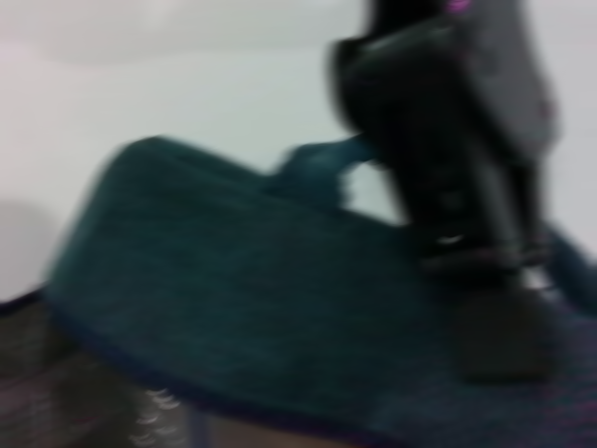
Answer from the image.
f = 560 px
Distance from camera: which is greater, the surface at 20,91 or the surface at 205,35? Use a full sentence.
Checking the surface at 20,91 against the surface at 205,35, the farther from the camera turns out to be the surface at 205,35.
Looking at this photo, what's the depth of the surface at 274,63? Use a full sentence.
The camera depth at the surface at 274,63 is 0.453 m.
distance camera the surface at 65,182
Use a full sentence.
In this image, the depth of the surface at 65,182 is roughly 0.361 m.
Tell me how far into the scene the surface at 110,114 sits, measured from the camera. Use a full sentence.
The image puts the surface at 110,114 at a depth of 0.395 m.
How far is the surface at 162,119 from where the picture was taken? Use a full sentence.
The camera depth at the surface at 162,119 is 0.400 m.
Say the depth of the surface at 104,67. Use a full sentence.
Relative to the camera, the surface at 104,67 sits at a depth of 0.415 m.
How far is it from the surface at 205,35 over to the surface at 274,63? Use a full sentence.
The 3D distance between the surface at 205,35 and the surface at 274,63 comes to 0.059 m.
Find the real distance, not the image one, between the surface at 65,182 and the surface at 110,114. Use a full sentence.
The straight-line distance between the surface at 65,182 and the surface at 110,114 is 0.062 m.
